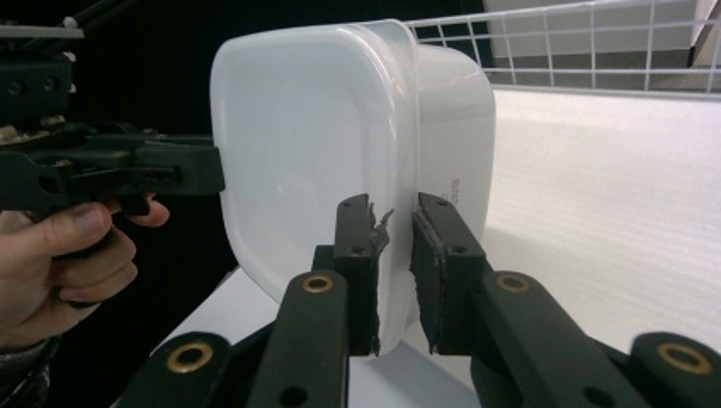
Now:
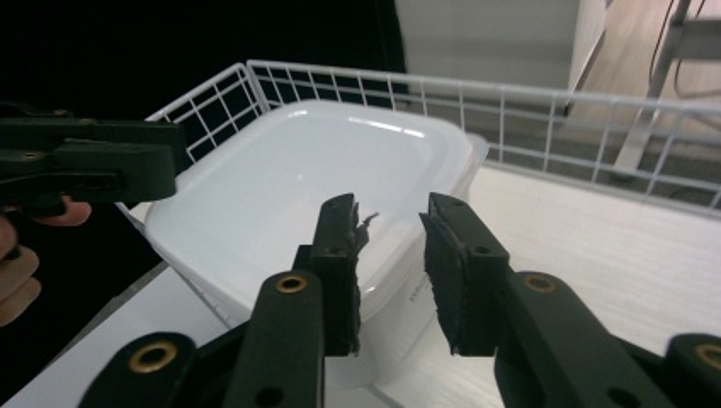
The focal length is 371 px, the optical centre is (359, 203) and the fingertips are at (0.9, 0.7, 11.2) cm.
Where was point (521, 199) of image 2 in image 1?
[617, 120]
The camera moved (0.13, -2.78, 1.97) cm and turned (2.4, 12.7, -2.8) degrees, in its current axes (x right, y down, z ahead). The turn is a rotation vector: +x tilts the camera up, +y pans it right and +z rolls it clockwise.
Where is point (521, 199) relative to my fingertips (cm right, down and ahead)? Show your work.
Match in image 1: (617, 120)
Lens distortion: small
Corrected for the turn = (617, 120) rotated by (-2.4, -12.7, 2.8) degrees = (511, 154)
Parallax in y = 154 − 199 = -45 px
Pixels from centre = 154 − 203 = -49 px
Depth = (focal length × move down − pixels from centre × move ahead) ÷ parallax = (371 × (-2.78) − (-49) × 1.97) ÷ (-45) = (-1031.38 − (-96.53)) ÷ (-45) = -934.85 ÷ (-45) = 20.8 cm
Right of the camera = (x − centre x) × depth ÷ focal length = (521 − 359) × 20.8 ÷ 371 = 9.1 cm
Down from the camera = (y − centre y) × depth ÷ focal length = (199 − 203) × 20.8 ÷ 371 = -0.2 cm
Offset = (right, down, depth) − fingertips = (9.1, -0.2, 20.8) − (0.9, 0.7, 11.2) = (8.2, -0.9, 9.6) cm
Between the fingers? no
